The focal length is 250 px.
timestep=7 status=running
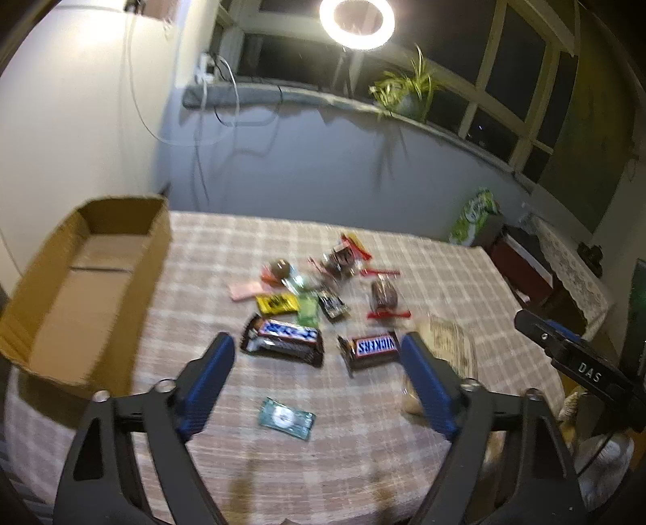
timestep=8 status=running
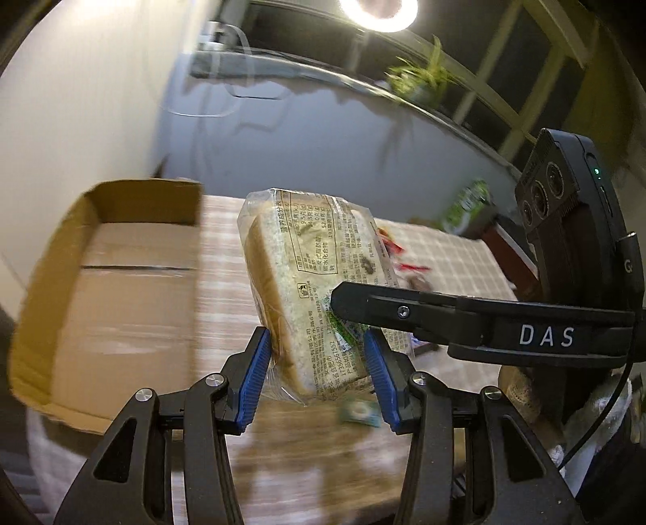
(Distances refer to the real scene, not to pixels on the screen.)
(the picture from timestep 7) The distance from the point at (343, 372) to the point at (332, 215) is 0.669 m.
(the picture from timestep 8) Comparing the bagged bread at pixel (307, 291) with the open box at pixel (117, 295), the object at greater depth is the open box.
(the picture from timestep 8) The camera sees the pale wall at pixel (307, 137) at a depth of 0.644 m.
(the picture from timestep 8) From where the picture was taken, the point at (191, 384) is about 0.166 m away.
